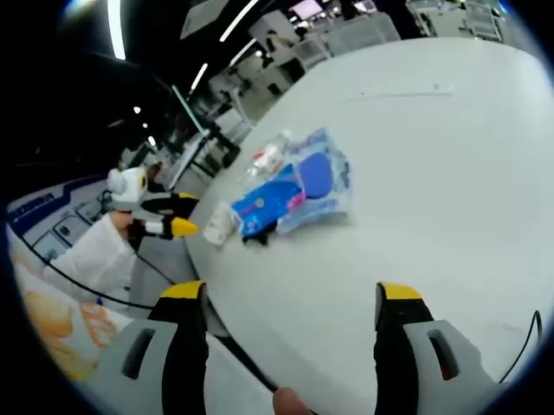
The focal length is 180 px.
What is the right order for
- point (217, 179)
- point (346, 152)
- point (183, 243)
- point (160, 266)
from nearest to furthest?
point (346, 152) → point (160, 266) → point (183, 243) → point (217, 179)

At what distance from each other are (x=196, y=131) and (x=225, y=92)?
4.154m

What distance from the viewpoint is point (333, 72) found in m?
0.608

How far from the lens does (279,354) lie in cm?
17.4

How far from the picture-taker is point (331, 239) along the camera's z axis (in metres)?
0.233

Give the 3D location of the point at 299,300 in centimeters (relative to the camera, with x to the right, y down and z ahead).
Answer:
(1.7, 12.4, 20.9)

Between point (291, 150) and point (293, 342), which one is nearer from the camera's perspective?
point (293, 342)

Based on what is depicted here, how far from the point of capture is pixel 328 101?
46.6cm

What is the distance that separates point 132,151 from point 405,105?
4.541 meters

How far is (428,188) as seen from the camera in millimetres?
177

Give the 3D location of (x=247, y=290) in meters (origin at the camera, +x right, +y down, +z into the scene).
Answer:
(-0.065, 0.144, 0.271)

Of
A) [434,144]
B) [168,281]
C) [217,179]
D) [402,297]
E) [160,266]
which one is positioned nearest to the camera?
[402,297]

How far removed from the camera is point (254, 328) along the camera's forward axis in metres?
0.218

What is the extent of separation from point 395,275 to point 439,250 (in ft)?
0.184

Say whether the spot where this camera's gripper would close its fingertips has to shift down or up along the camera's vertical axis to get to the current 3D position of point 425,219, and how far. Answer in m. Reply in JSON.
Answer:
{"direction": "up", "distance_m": 0.037}

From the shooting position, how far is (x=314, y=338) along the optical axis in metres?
0.167

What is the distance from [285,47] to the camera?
231.0 cm

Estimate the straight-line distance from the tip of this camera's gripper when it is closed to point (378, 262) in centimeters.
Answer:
10.3

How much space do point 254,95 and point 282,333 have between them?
15.005 feet

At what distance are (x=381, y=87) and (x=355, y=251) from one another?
40.6cm

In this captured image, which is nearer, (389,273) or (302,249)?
(389,273)

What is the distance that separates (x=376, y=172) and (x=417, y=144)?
8.5cm

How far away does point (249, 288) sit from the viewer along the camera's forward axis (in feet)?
0.887

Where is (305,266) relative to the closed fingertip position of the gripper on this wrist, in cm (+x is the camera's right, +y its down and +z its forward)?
(1.4, 3.0, 10.6)

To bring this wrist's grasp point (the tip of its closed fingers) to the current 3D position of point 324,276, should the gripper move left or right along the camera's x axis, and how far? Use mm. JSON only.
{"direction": "right", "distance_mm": 35}

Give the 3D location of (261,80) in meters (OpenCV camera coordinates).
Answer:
(-0.581, -2.857, 3.564)
